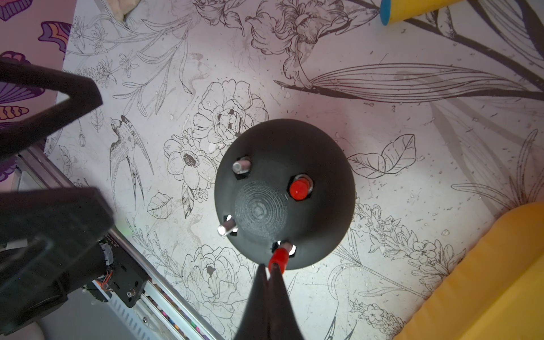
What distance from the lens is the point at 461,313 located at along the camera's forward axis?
0.145 meters

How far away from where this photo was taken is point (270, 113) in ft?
0.762

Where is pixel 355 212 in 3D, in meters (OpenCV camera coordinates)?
(0.097, 0.047, 0.211)

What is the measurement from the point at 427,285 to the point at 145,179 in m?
0.388

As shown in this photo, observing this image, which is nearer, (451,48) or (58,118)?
(58,118)

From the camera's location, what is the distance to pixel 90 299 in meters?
0.368

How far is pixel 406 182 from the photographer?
7.60 inches

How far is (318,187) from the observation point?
11.7 cm

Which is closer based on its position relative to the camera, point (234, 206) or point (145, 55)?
point (234, 206)

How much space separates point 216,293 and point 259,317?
0.262m

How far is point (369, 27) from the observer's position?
0.632 feet

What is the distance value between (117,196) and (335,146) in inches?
14.60

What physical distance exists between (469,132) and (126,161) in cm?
44.2

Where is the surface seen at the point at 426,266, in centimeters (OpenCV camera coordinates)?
(16.1, 9.4, 19.3)

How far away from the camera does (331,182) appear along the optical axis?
0.400ft

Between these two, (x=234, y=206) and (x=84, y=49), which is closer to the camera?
(x=234, y=206)

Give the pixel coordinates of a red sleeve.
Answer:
(279, 257)

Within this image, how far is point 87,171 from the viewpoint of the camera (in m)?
0.355
